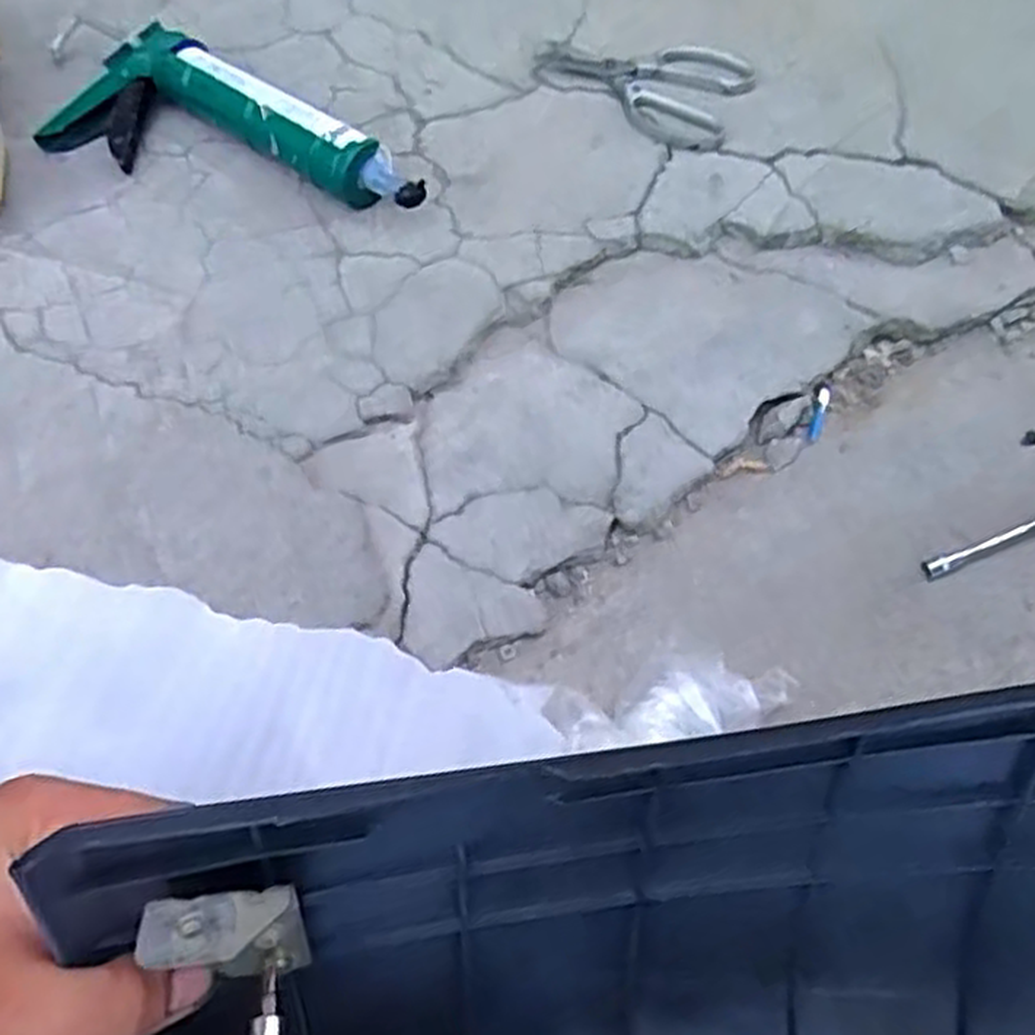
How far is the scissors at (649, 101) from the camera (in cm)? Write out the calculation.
Edges: (537, 73), (756, 74)
Physical size across the view ~ 18.3 cm
Apparent size = sqrt((756 - 537)**2 + (74 - 73)**2) = 219 px
Focal length ~ 930 px
Distance from the camera = focal length * physical size / apparent size = 930 * 18.3 / 219 = 77.7 cm
